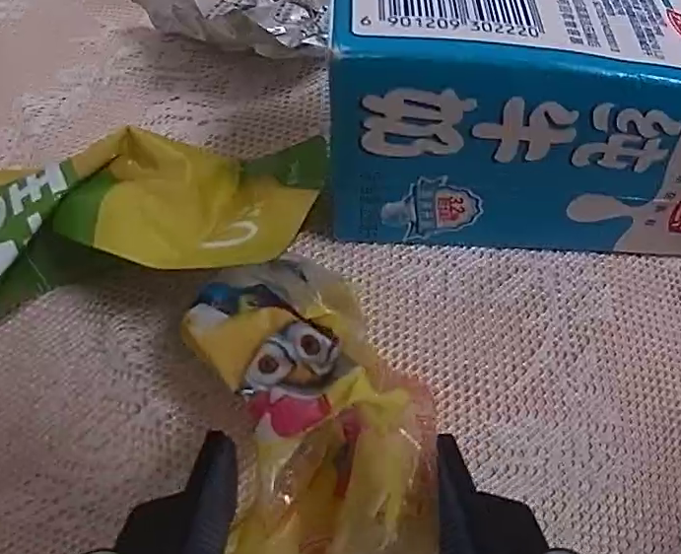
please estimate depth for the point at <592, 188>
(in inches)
5.1 in.
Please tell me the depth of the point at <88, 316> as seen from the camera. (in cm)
14.4 cm.
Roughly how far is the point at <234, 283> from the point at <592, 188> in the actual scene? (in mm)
82 mm.
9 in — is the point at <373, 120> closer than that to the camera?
Yes.
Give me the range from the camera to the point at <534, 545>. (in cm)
8.2 cm.
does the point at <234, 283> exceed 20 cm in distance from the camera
No.
